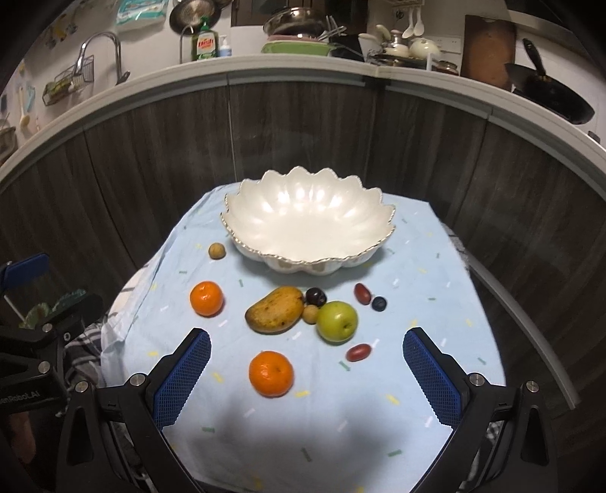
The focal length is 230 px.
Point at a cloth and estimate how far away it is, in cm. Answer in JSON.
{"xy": [352, 427], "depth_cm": 18.9}
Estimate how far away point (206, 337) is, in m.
0.102
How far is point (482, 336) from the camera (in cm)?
25.1
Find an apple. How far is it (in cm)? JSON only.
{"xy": [337, 317], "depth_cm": 24.6}
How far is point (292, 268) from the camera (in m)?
0.292
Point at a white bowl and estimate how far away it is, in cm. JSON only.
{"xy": [318, 223], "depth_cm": 43.3}
